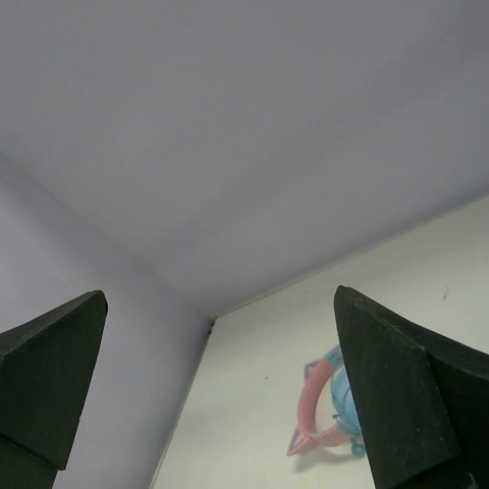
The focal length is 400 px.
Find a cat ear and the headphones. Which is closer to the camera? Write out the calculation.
Cat ear: at (300, 443), depth ≈ 59.3 cm
Headphones: at (345, 430), depth ≈ 52.5 cm
Depths: 52.5 < 59.3
Closer to the camera: headphones
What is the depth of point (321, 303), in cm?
83.6
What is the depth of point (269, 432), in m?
0.691
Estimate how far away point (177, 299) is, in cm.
115.8
